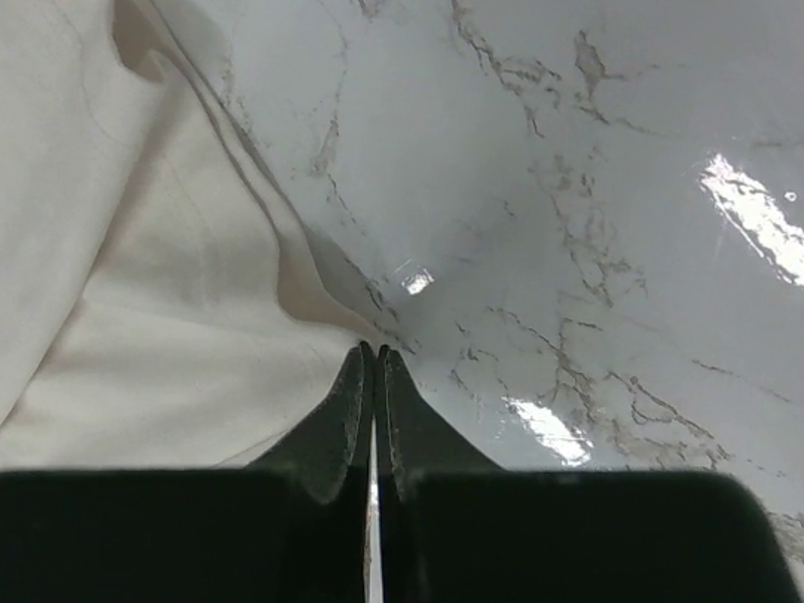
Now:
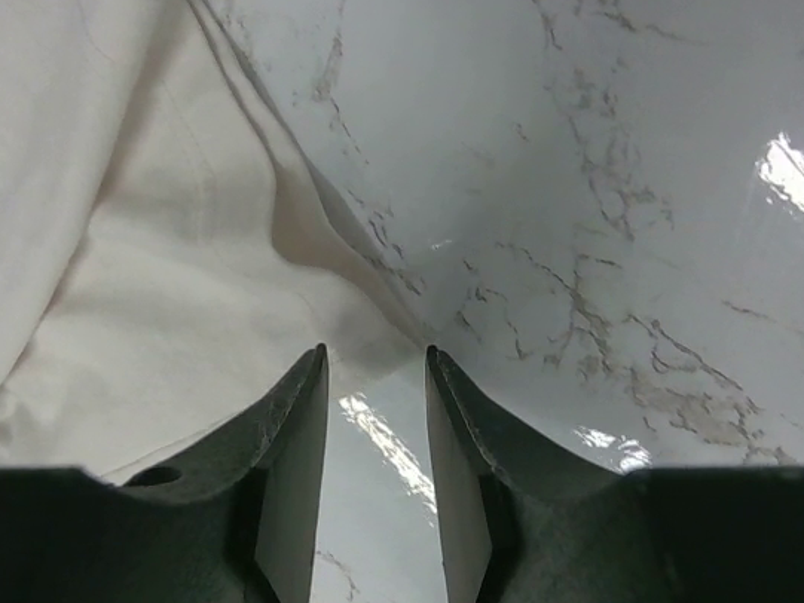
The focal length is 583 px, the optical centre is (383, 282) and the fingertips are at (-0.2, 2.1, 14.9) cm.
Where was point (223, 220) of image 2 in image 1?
[227, 283]
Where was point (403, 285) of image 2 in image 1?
[398, 346]
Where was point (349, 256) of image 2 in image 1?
[349, 318]
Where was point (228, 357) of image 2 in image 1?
[228, 411]
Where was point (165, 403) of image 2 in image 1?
[163, 455]
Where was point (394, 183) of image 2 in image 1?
[389, 252]
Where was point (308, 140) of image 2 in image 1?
[306, 210]
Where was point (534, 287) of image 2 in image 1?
[522, 348]
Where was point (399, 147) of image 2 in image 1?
[393, 220]
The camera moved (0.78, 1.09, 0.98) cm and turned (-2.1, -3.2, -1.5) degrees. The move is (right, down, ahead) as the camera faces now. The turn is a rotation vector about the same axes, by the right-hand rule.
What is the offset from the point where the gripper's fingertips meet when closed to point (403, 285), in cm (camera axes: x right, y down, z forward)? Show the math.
Same point in image 1: (398, 346)
Lens distortion: small
With the camera's turn undone = (398, 346) rotated by (2.1, 3.2, 1.5) degrees = (429, 325)
Disparity in y = 325 - 285 = 40 px
Pixels from centre = 325 - 282 = 43 px
Depth = (focal length * move down - pixels from centre * move ahead) / disparity = (583 * 1.09 - 43 * 0.98) / 40 = (635.47 - 42.14) / 40 = 593.33 / 40 = 14.8 cm
Right of the camera = (x - centre x) * depth / focal length = (403 - 383) * 14.8 / 583 = 0.5 cm
Down from the camera = (y - centre y) * depth / focal length = (285 - 282) * 14.8 / 583 = 0.1 cm
From the fingertips = (right, down, depth) - fingertips = (0.5, 0.1, 14.8) - (-0.2, 2.1, 14.9) = (0.7, -2.0, -0.1) cm
Would closing now pinch that exact spot? maybe
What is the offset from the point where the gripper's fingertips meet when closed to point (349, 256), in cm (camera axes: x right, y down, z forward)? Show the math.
Same point in image 1: (349, 318)
Lens distortion: small
With the camera's turn undone = (349, 318) rotated by (2.1, 3.2, 1.5) degrees = (381, 296)
Disparity in y = 296 - 256 = 40 px
Pixels from centre = 296 - 282 = 14 px
Depth = (focal length * move down - pixels from centre * move ahead) / disparity = (583 * 1.09 - 14 * 0.98) / 40 = (635.47 - 13.72) / 40 = 621.75 / 40 = 15.5 cm
Right of the camera = (x - centre x) * depth / focal length = (349 - 383) * 15.5 / 583 = -0.9 cm
Down from the camera = (y - centre y) * depth / focal length = (256 - 282) * 15.5 / 583 = -0.7 cm
From the fingertips = (right, down, depth) - fingertips = (-0.9, -0.7, 15.5) - (-0.2, 2.1, 14.9) = (-0.7, -2.8, 0.6) cm
Would closing now pinch that exact spot? no
